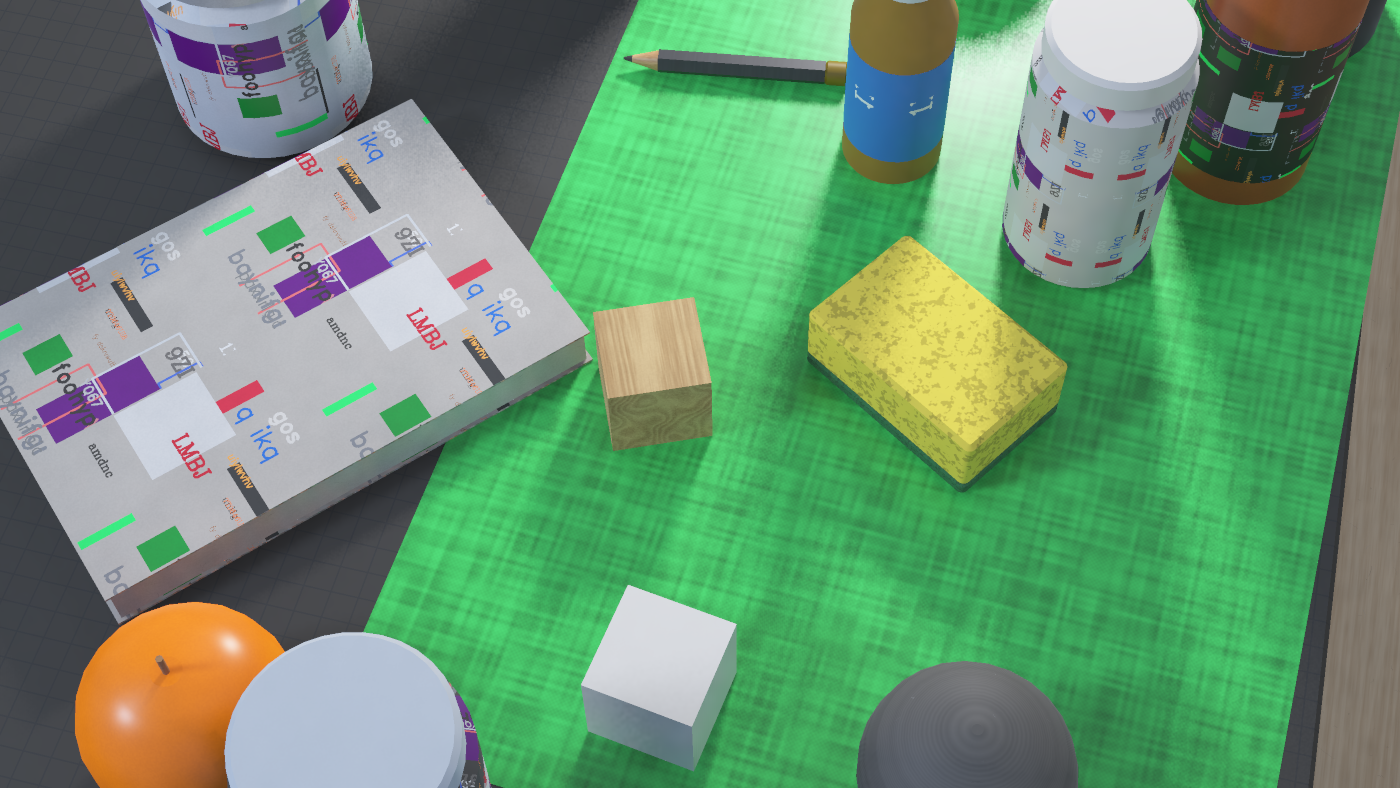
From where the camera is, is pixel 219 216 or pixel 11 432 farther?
pixel 219 216

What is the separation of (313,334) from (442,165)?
0.094m

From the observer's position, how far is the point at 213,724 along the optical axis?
2.264ft

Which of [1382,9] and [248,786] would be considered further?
[1382,9]

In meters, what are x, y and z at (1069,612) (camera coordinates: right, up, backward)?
(0.137, -0.081, -0.777)

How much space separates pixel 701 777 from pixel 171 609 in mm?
194

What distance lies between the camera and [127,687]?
0.693m

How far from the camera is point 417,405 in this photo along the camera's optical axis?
80.4cm

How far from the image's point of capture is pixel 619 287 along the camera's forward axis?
2.808 feet

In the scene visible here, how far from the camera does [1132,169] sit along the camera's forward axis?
2.560 feet

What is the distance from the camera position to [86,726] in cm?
69.8

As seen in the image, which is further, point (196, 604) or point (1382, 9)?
point (1382, 9)

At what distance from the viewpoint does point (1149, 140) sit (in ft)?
2.517

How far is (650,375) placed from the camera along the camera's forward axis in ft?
2.583

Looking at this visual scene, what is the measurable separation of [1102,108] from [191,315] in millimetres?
360

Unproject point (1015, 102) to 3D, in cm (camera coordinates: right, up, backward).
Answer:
(13.6, 12.5, -90.3)

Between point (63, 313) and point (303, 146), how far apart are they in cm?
12.5
